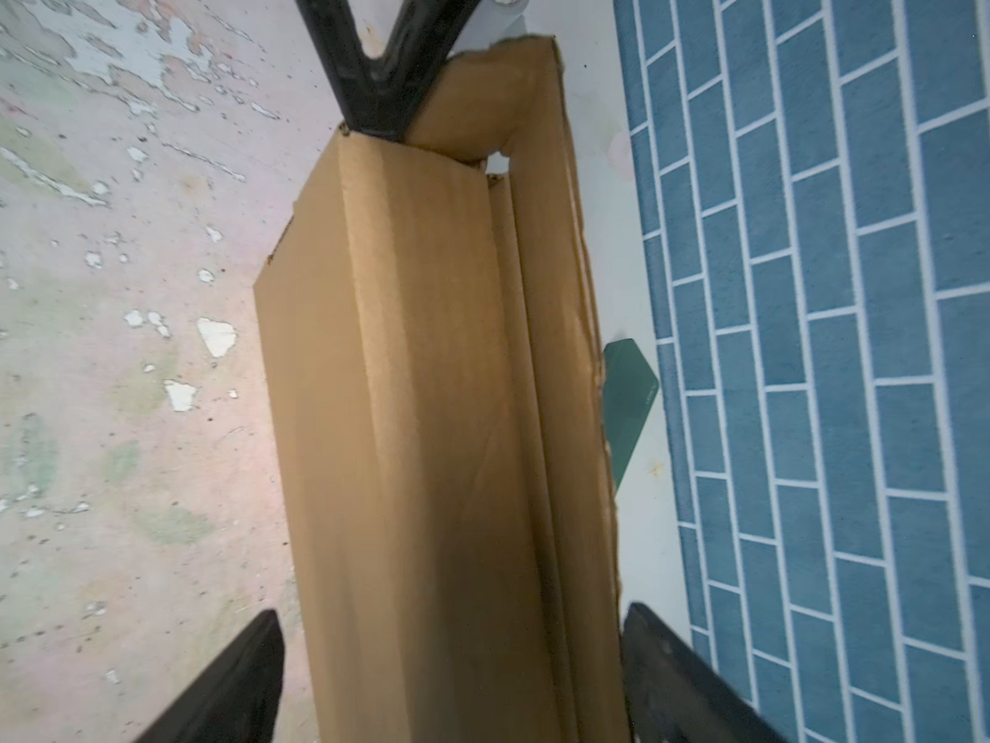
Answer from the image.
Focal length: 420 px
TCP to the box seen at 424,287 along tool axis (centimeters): 5.2
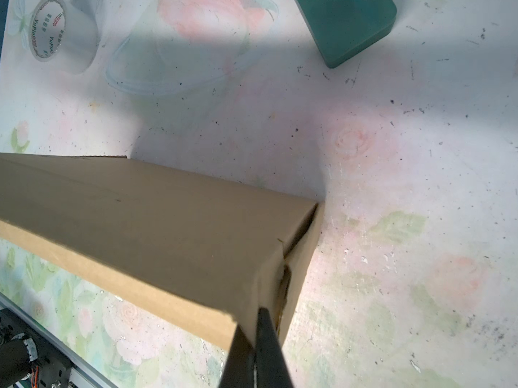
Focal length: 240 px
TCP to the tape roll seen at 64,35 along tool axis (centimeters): 33.9
